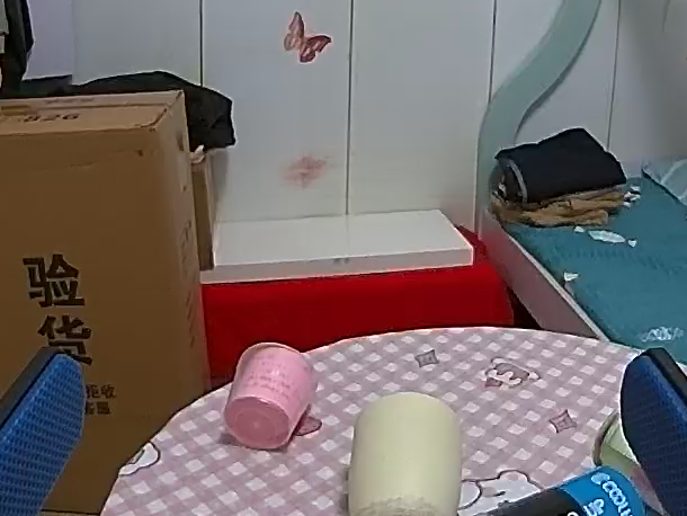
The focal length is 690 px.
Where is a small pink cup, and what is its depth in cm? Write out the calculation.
Pixel: (273, 382)
Edges: (230, 385), (307, 408)
Size in pixels = sqrt((307 - 230)^2 + (408 - 385)^2) = 80 px
Real size: about 6.3 cm
Distance = focal length * real size / size in pixels = 690 * 6.3 / 80 = 54.3 cm
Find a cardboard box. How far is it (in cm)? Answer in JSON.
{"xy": [67, 204], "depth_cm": 108.9}
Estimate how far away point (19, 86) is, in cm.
162.1
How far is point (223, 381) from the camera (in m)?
1.561
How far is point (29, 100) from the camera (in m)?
1.348
